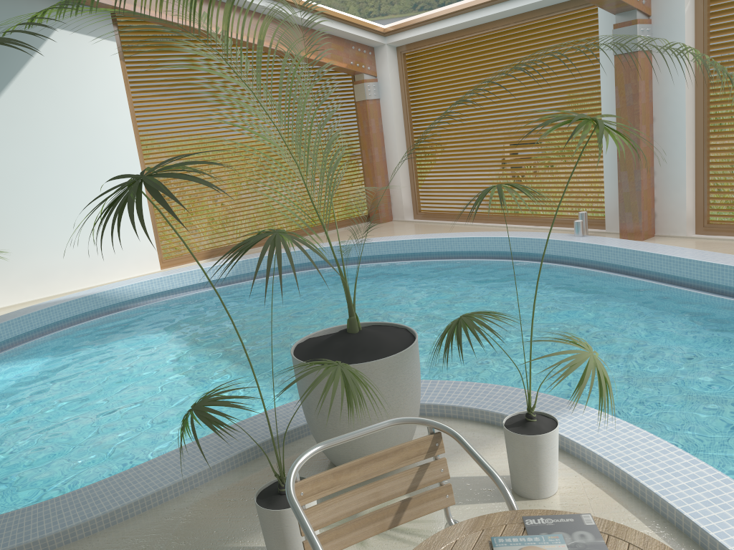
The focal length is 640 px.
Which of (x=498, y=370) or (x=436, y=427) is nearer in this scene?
(x=436, y=427)

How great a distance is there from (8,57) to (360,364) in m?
7.41

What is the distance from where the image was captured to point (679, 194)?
749 centimetres

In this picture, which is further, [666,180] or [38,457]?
[666,180]

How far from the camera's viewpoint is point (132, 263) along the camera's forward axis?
30.1ft

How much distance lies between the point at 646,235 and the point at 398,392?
576 cm

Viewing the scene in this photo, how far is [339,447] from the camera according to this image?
3.14 metres

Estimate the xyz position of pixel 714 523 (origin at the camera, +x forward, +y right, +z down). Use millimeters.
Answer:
(2437, 1331, 955)

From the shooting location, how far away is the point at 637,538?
1.46m

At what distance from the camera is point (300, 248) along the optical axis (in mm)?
2130

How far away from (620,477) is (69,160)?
803 cm

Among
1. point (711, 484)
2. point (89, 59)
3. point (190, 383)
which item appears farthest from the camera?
point (89, 59)

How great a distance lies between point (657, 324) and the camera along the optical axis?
558cm

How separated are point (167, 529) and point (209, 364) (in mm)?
3035

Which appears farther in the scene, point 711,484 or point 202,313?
point 202,313

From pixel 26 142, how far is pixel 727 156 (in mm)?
8629

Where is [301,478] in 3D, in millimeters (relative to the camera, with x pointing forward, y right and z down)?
(2661, -275, 851)

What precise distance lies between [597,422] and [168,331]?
5229mm

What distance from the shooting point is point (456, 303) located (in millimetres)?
6945

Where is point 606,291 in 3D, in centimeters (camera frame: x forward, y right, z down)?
(670, 252, 18)

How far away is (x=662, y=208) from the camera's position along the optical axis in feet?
25.2

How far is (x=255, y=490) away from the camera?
3.21 metres

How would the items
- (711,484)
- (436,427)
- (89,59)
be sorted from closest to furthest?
(436,427)
(711,484)
(89,59)
